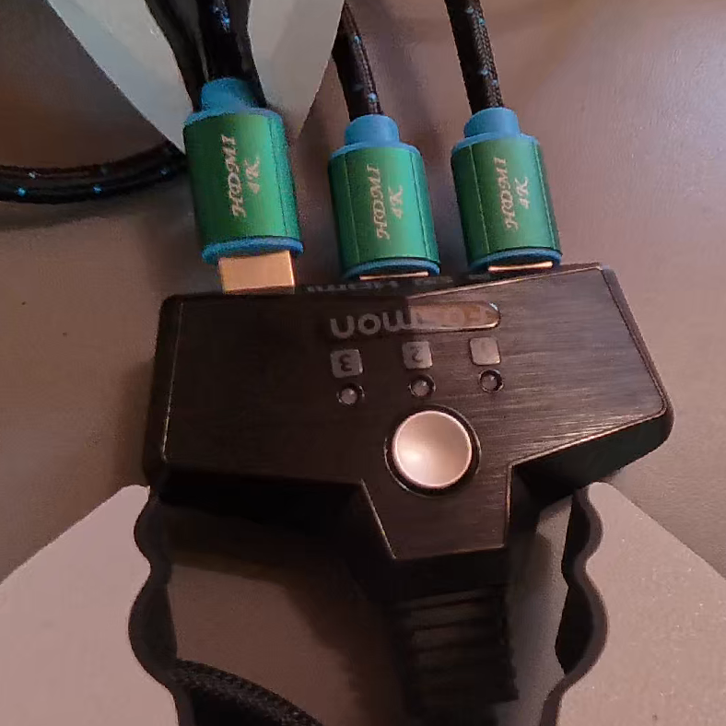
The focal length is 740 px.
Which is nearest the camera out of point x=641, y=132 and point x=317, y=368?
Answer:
point x=317, y=368
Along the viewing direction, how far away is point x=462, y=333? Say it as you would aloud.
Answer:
one hundred forty-two millimetres
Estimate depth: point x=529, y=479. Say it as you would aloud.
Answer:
one hundred thirty-five millimetres
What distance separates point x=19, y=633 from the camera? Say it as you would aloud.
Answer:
eighty-six millimetres
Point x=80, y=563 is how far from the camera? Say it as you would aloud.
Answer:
one hundred millimetres
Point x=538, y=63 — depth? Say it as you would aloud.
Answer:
two hundred one millimetres
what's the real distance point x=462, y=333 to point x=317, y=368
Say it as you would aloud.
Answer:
twenty-eight millimetres
